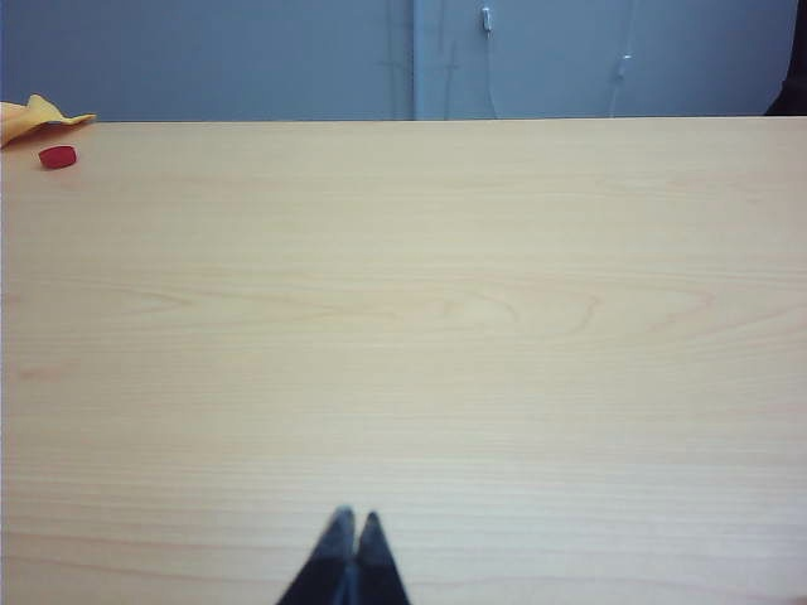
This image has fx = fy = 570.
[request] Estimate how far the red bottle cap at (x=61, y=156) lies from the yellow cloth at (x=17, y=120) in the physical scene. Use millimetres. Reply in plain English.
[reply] The real-world distance between the yellow cloth at (x=17, y=120) and the red bottle cap at (x=61, y=156) is approximately 111mm.
